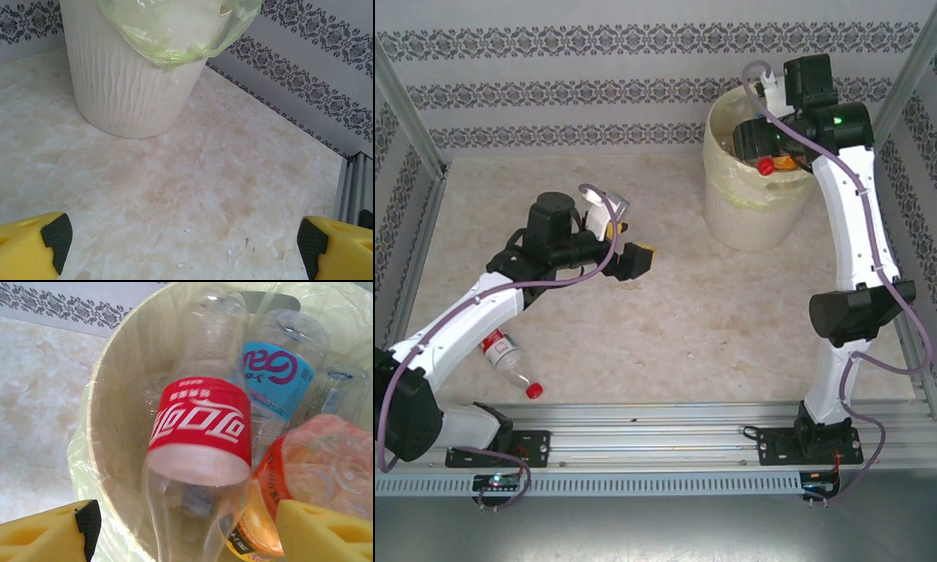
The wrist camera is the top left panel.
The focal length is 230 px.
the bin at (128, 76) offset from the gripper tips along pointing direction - 24.8 centimeters.
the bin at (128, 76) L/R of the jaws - Left.
